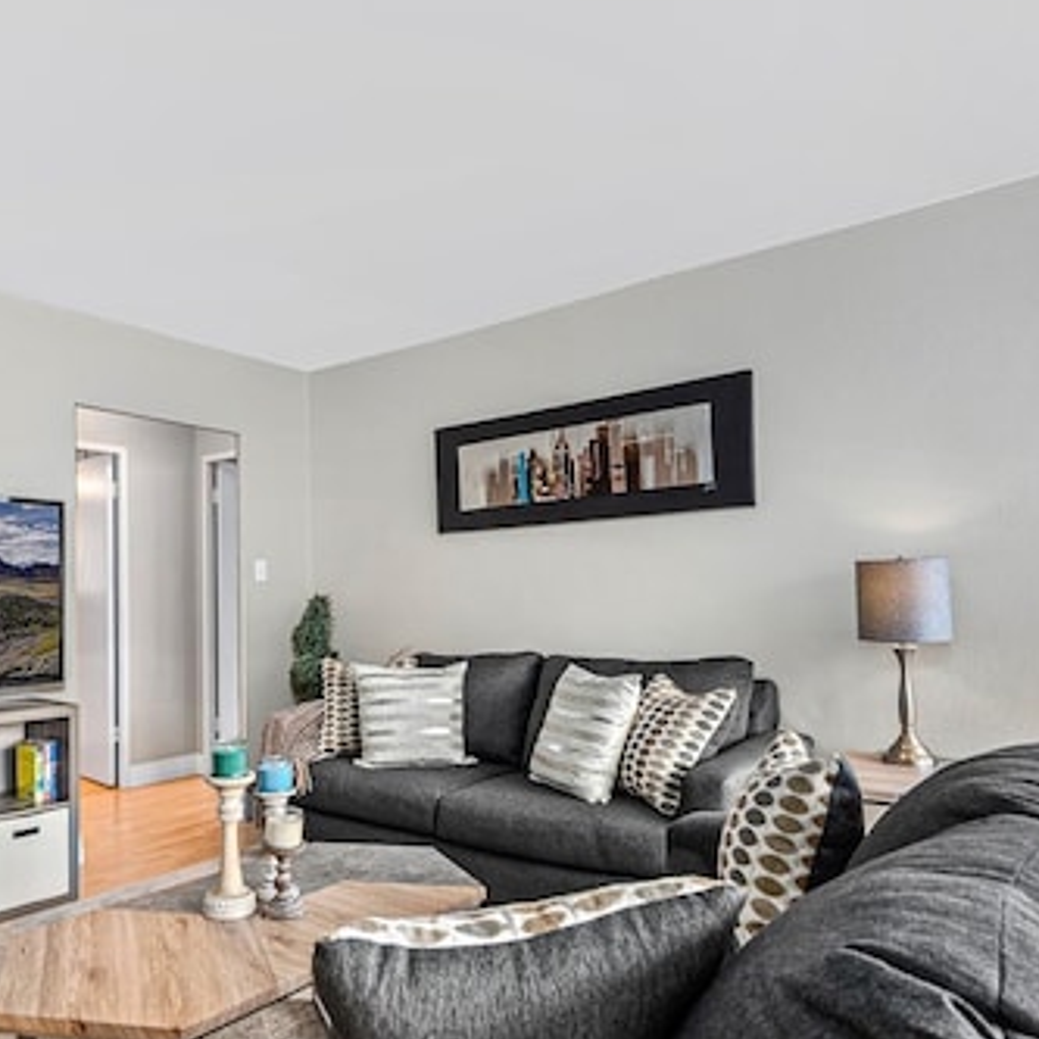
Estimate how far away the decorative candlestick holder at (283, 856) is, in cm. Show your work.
Opposite edges: (283, 794), (280, 919)
True size ≈ 29.3 cm
Apparent size = √((283 − 280)² + (919 − 794)²) = 125 px
Focal length ≈ 890 px
Depth = focal length × true size / apparent size = 890 × 29.3 / 125 = 208.6 cm
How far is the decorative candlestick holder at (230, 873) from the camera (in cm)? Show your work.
Opposite edges: (229, 778), (229, 921)
True size ≈ 33.3 cm
Apparent size = 921 − 778 = 143 px
Depth = focal length × true size / apparent size = 890 × 33.3 / 143 = 207.3 cm
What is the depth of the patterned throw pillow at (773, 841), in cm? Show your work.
Opposite edges: (796, 760), (739, 948)
True size ≈ 33.7 cm
Apparent size = √((796 − 739)² + (948 − 760)²) = 196 px
Depth = focal length × true size / apparent size = 890 × 33.7 / 196 = 153.0 cm
